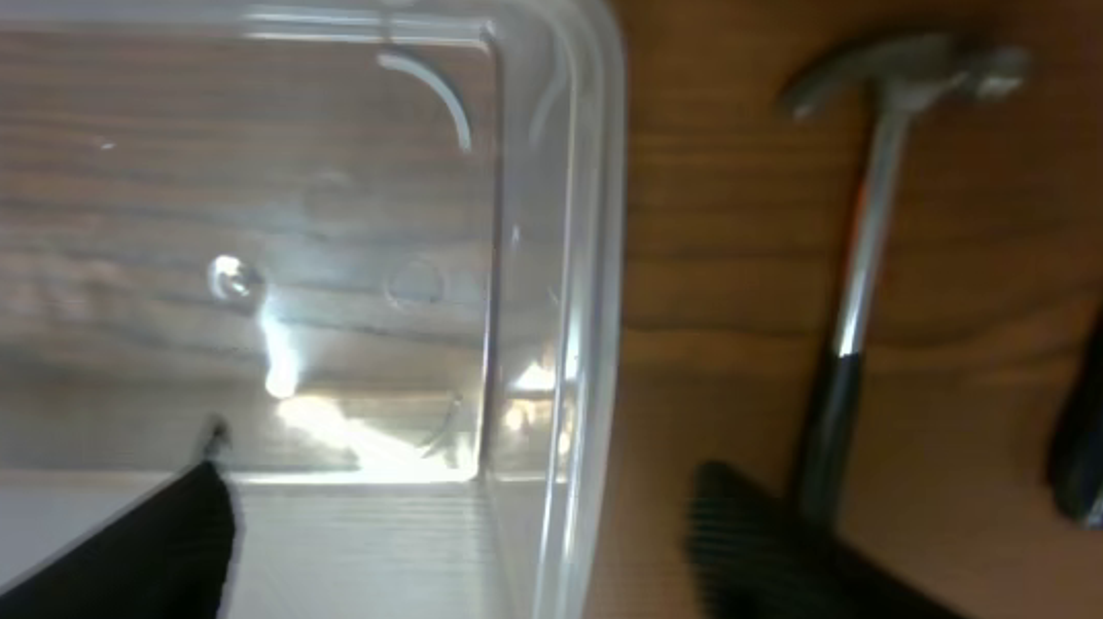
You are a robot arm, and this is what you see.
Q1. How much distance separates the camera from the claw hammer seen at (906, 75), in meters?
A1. 0.196m

